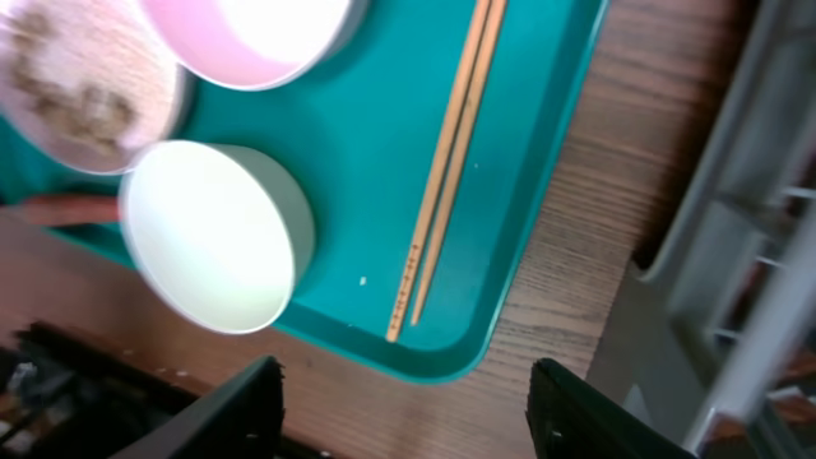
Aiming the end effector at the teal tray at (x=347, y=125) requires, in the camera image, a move up.
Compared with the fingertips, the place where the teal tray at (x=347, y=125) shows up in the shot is higher.
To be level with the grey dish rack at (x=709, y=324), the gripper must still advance 3.7 centimetres.
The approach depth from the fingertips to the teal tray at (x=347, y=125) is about 16.5 centimetres.
